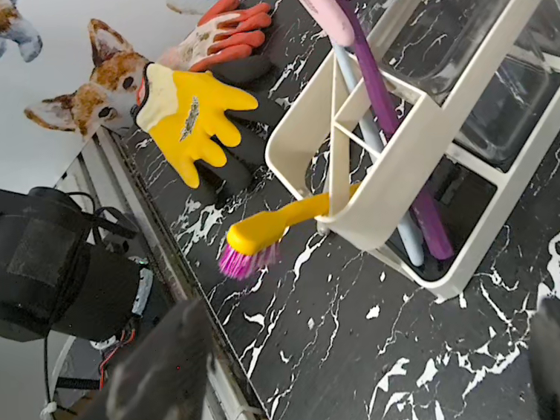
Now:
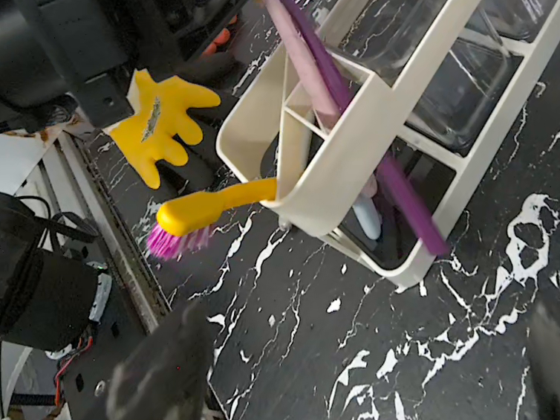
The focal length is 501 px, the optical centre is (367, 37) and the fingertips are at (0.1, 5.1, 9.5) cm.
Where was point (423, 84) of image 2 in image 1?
[471, 104]
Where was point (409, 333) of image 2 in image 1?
[449, 344]
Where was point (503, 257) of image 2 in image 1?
[544, 274]
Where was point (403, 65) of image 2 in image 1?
[450, 84]
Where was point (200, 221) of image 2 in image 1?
[267, 240]
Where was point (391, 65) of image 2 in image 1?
[432, 78]
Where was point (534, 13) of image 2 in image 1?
out of view
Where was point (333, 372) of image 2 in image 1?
[373, 378]
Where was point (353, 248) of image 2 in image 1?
[393, 258]
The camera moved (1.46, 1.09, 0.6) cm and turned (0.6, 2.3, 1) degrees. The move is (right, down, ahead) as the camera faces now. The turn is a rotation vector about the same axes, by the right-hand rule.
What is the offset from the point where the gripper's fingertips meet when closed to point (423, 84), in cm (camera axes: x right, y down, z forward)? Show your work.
Match in image 1: (471, 104)
Lens distortion: small
With the camera's turn undone = (471, 104) rotated by (-0.6, -2.3, -1) degrees = (452, 107)
Disparity in x = 452 - 423 = 29 px
Pixels from centre = 452 - 367 = 85 px
Depth = (focal length · move right - pixels from centre · move ahead) / disparity = (501 · 1.46 - 85 · 0.6) / 29 = (731.46 - 51) / 29 = 680.46 / 29 = 23.5 cm
Right of the camera = (x - centre x) · depth / focal length = (423 - 367) · 23.5 / 501 = 2.6 cm
Down from the camera = (y - centre y) · depth / focal length = (84 - 37) · 23.5 / 501 = 2.2 cm
Offset = (right, down, depth) - fingertips = (2.6, 2.2, 23.5) - (0.1, 5.1, 9.5) = (2.5, -2.9, 14.0) cm
If I closed now, would that point be between the fingertips? no
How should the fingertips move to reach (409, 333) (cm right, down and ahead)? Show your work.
Match in image 1: (449, 344)
Lens distortion: small
With the camera's turn undone = (449, 344) rotated by (-0.6, -2.3, -1) degrees = (434, 348)
Disparity in x = 434 - 409 = 25 px
Pixels from centre = 434 - 367 = 67 px
Depth = (focal length · move right - pixels from centre · move ahead) / disparity = (501 · 1.46 - 67 · 0.6) / 25 = (731.46 - 40.2) / 25 = 691.26 / 25 = 27.7 cm
Right of the camera ≈ 2.3 cm
Down from the camera ≈ 15.3 cm
Offset = (right, down, depth) - fingertips = (2.3, 15.3, 27.7) - (0.1, 5.1, 9.5) = (2.2, 10.2, 18.2) cm
If I closed now, would that point be between the fingertips? no
